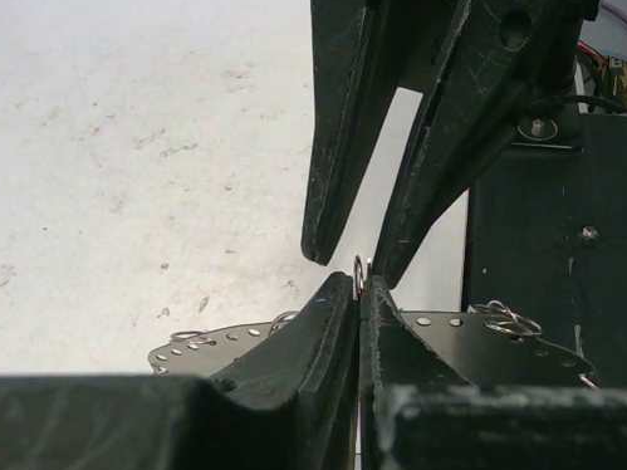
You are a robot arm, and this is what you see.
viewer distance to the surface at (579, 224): 0.346 meters.
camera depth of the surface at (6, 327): 0.358 meters.
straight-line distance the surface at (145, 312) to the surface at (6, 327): 0.086 meters.
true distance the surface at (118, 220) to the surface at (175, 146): 0.083 meters.
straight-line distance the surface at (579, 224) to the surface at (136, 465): 0.367 meters.
